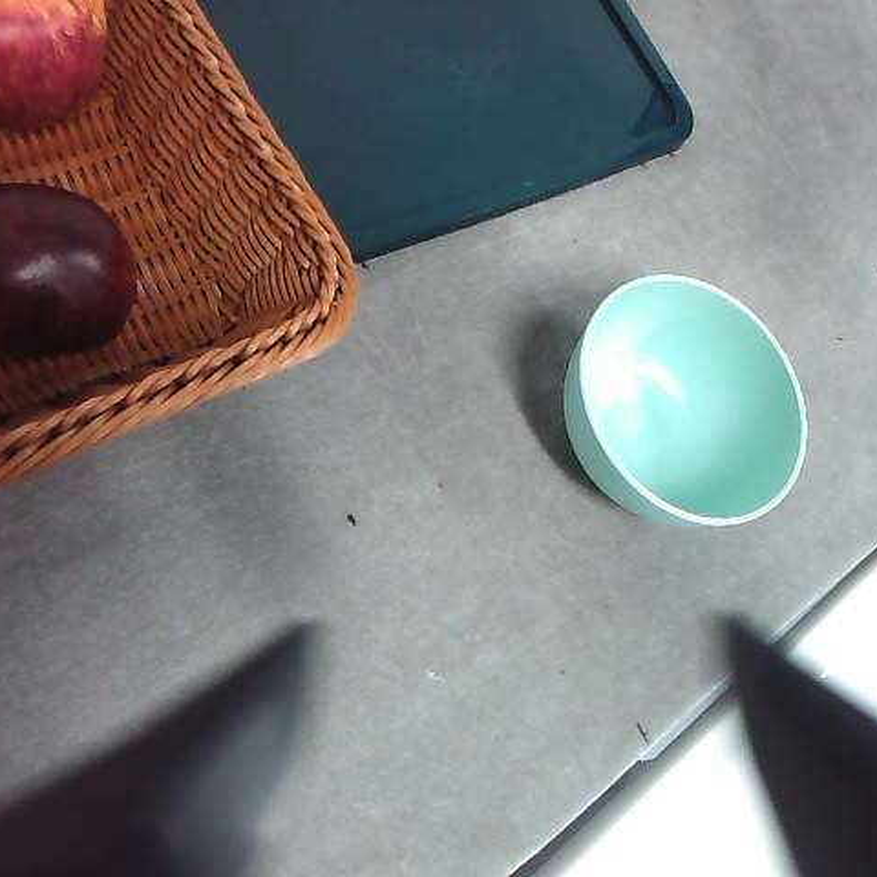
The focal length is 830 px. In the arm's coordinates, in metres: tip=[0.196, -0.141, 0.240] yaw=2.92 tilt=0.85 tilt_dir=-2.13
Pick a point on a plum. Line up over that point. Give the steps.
Plum: pixel (35, 267)
Spot straight below the gripper: (314, 753)
Offset right in the picture: about -0.111 m
Offset up in the picture: about 0.136 m
Picture right, in the arm's axes = (cos(yaw), sin(yaw)) = (cos(2.92), sin(2.92)) = (-0.976, 0.220)
Picture up, in the arm's axes = (-sin(yaw), cos(yaw)) = (-0.220, -0.976)
Move = offset right * picture right + offset up * picture up = -0.111 * (-0.976, 0.220) + 0.136 * (-0.220, -0.976) = (0.078, -0.157) m
Target = tip + move = (0.196, -0.141) + (0.078, -0.157) = (0.274, -0.298) m
Distance to move = sqrt(0.078^2 + (-0.157)^2) = 0.175 m
Lined up before moving (within 0.02 m)? 0.175 >= 0.02, so no
